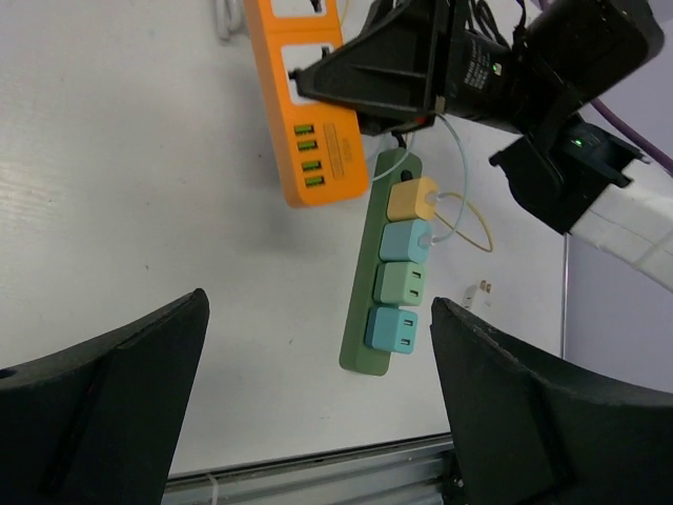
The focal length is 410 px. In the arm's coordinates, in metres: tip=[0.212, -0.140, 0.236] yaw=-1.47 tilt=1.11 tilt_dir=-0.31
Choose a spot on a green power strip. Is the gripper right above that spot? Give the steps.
Green power strip: pixel (359, 358)
Where the gripper would land: (153, 293)
Offset right in the image ≈ 0.190 m
Offset up in the image ≈ -0.063 m
Image right, in the arm's axes = (cos(yaw), sin(yaw)) = (cos(-1.47), sin(-1.47)) = (0.101, -0.995)
Image up, in the arm's axes = (-sin(yaw), cos(yaw)) = (0.995, 0.101)
Move = offset right × image right + offset up × image up = 0.190 × (0.101, -0.995) + (-0.063) × (0.995, 0.101) = (-0.043, -0.195) m
Goal = tip + move = (0.212, -0.140) + (-0.043, -0.195) = (0.169, -0.335) m
Distance to move = √((-0.043)² + (-0.195)²) = 0.200 m
Lined up (within 0.02 m)? 0.200 ≥ 0.02, so no
